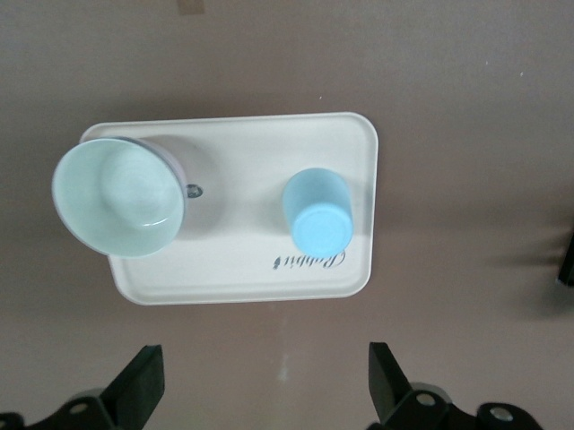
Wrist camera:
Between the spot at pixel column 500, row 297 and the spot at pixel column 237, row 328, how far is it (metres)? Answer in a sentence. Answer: A string stretched from the spot at pixel column 237, row 328 to the spot at pixel column 500, row 297 would measure 0.346 m.
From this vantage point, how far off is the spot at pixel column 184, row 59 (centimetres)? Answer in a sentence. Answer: Along the camera's viewing axis, the spot at pixel column 184, row 59 is 32.7 cm out.
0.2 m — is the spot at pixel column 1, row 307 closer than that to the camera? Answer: no
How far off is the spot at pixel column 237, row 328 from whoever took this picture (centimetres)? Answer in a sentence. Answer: The depth of the spot at pixel column 237, row 328 is 45.6 cm.
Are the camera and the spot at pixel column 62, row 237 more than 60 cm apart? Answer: no
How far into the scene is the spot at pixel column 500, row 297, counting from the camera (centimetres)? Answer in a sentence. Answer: The range from the camera to the spot at pixel column 500, row 297 is 44.8 cm.
